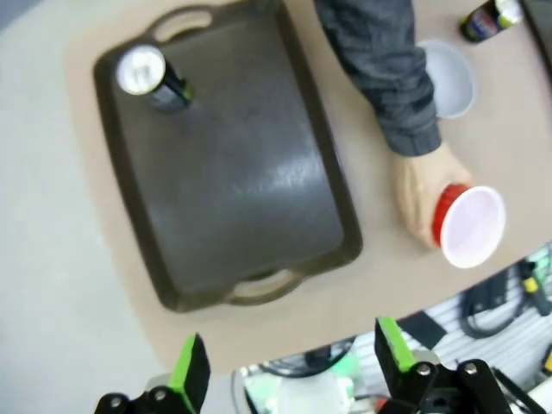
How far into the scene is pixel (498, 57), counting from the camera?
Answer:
41.4 centimeters
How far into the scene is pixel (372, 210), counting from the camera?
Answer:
43.0 centimeters
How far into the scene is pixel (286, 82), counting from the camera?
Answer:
38.4 centimeters
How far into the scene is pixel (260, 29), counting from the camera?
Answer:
37.0 centimeters
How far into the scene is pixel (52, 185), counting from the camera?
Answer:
40.6 centimeters
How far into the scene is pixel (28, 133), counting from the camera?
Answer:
38.4 centimeters
